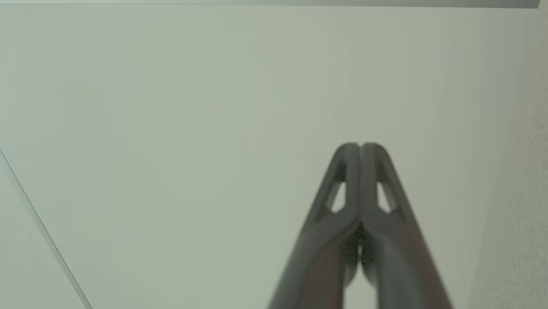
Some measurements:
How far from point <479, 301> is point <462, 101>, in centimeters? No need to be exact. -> 36 centimeters
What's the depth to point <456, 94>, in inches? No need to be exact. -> 28 inches
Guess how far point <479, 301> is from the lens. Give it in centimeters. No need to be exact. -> 49 centimeters
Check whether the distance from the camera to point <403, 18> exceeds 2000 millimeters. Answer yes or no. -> no
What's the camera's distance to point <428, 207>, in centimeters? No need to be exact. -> 86 centimeters
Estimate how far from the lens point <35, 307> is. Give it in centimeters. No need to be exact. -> 139 centimeters
